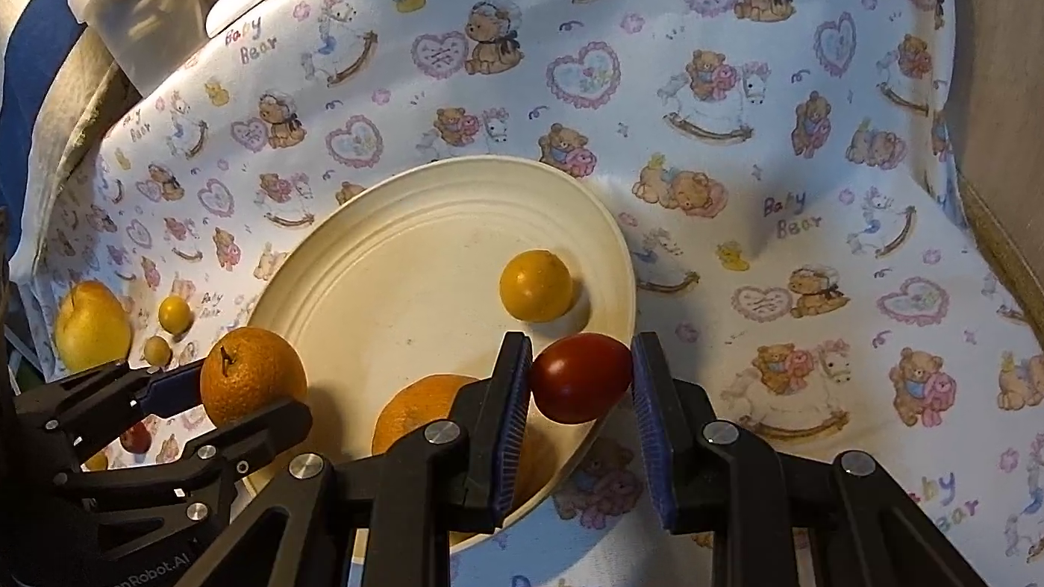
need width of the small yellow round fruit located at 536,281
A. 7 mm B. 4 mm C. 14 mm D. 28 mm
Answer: D. 28 mm
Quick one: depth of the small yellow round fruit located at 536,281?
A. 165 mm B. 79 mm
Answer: A. 165 mm
